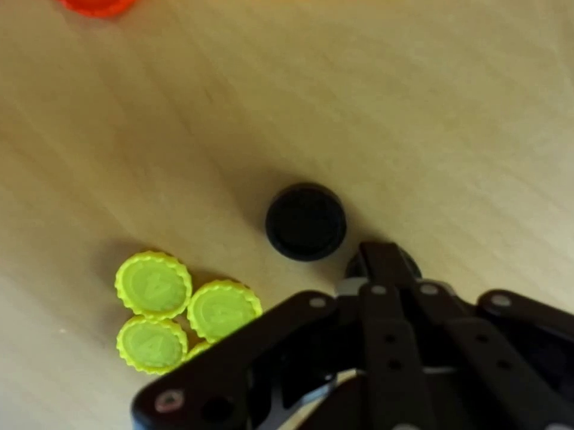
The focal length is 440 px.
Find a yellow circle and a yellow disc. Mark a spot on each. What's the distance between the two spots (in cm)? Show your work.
Yellow circle: pixel (223, 308), depth ≈ 18.7 cm
Yellow disc: pixel (154, 287), depth ≈ 18.4 cm
Gap in the image plane ≈ 3.0 cm
Depth gap = 18.7 − 18.4 = 0.3 cm
Total distance = √(gap in the image plane² + depth gap²) = √(3.0² + 0.3²) = 3.0 cm
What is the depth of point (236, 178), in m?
0.167
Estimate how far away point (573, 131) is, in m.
0.152
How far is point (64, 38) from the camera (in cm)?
14.9
